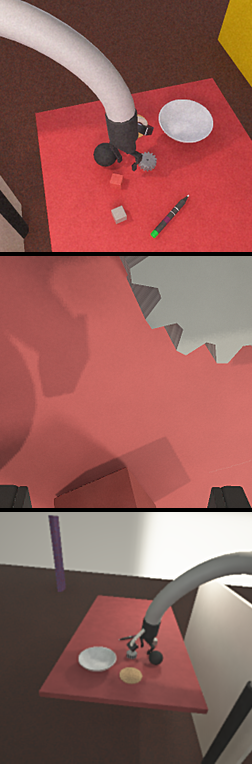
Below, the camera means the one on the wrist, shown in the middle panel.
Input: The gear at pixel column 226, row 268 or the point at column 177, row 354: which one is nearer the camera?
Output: The gear at pixel column 226, row 268
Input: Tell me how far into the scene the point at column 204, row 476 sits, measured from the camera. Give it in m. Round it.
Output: 0.15 m
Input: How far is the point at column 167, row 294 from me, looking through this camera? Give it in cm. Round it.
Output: 7 cm
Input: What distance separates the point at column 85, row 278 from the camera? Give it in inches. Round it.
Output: 4 in
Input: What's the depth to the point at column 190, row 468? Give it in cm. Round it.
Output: 14 cm
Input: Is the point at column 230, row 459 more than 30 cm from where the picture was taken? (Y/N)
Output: N
